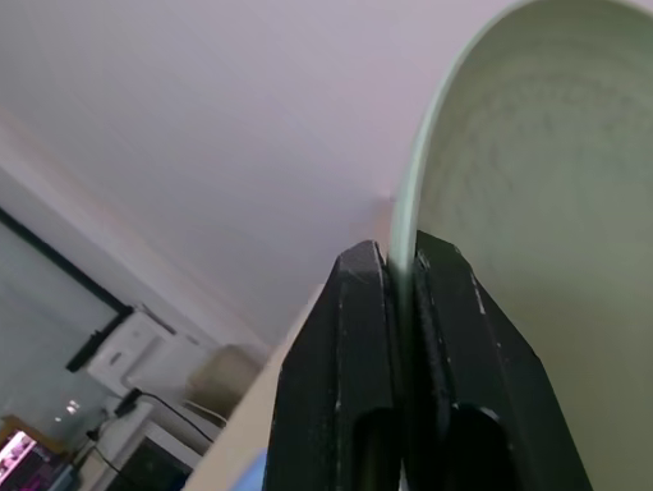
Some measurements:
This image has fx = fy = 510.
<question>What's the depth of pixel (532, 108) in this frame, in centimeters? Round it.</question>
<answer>In this image, the depth of pixel (532, 108) is roughly 14 centimeters.</answer>
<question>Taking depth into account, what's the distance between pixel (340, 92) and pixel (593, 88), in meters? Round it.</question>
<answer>The distance of pixel (340, 92) from pixel (593, 88) is about 0.67 meters.</answer>
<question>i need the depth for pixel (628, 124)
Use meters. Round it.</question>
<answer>The range from the camera to pixel (628, 124) is 0.16 meters.</answer>
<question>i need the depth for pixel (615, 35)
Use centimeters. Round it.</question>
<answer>The camera sees pixel (615, 35) at a depth of 15 centimeters.</answer>
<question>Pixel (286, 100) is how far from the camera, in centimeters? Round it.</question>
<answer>Pixel (286, 100) has a depth from the camera of 86 centimeters.</answer>
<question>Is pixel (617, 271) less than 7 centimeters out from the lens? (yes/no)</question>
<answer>No.</answer>
